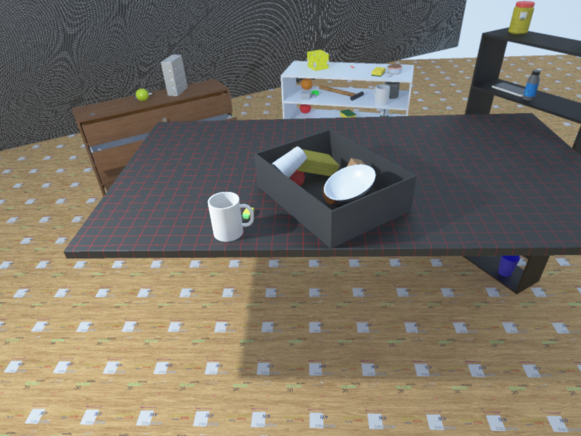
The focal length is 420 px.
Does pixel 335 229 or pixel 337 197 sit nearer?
pixel 335 229

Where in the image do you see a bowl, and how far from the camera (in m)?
(350, 182), 1.240 m

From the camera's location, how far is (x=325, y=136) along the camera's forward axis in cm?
144.6

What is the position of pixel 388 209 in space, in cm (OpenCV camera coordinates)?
(27.7, -2.4, 117.5)

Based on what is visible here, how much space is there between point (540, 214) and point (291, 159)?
73.5cm

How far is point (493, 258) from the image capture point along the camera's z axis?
7.381ft

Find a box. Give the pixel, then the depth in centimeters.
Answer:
[319, 163], 131.6 centimeters

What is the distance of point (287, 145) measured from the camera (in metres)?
1.373

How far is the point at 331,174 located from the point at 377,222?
26.6cm

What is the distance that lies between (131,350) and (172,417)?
1.324 feet

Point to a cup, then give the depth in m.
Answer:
(290, 162), 1.229 m

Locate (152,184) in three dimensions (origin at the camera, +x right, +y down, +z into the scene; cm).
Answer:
(-47.3, -11.5, 142.7)

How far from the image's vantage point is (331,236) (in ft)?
3.579

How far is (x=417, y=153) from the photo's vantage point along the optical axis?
1.534 meters

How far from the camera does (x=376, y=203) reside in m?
1.130

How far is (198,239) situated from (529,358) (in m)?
1.494

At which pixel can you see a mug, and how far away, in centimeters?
(227,217), 111.1 centimeters

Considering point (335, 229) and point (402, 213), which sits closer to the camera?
point (335, 229)

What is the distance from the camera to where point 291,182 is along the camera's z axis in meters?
1.172

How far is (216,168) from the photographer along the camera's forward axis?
1.503 metres

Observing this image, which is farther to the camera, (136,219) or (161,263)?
(161,263)
